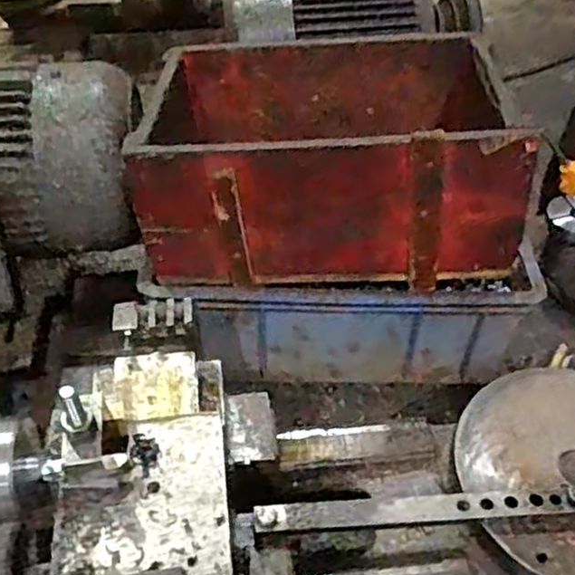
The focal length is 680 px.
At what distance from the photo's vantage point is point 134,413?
54.9 cm

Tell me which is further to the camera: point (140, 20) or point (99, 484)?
point (140, 20)

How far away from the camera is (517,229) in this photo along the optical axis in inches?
24.64

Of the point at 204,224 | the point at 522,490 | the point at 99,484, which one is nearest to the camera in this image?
the point at 99,484

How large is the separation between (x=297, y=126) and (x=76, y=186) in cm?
28.4

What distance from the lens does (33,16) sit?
1.213m

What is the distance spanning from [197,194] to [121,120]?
0.391 ft

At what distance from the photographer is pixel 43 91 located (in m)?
0.647

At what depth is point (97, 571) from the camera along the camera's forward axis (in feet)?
1.376

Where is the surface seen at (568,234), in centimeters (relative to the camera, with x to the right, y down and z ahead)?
(34.1, -6.5, 83.6)

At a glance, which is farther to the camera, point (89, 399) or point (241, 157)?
point (241, 157)

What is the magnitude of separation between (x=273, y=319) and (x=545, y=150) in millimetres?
453

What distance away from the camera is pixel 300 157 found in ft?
1.966

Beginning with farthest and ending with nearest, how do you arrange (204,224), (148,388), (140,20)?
(140,20), (204,224), (148,388)

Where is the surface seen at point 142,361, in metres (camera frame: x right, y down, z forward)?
(-0.125, 0.064, 0.585)

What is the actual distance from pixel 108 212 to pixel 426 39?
15.23 inches

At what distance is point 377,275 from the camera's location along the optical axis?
2.194 ft

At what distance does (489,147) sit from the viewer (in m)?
0.568

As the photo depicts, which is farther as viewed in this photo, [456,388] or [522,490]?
[456,388]

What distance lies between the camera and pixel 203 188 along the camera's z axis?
617 mm

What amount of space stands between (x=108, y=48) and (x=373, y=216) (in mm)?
1071

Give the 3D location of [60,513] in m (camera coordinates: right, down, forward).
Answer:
(-0.148, 0.148, 0.442)

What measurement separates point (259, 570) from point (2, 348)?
39.1 cm
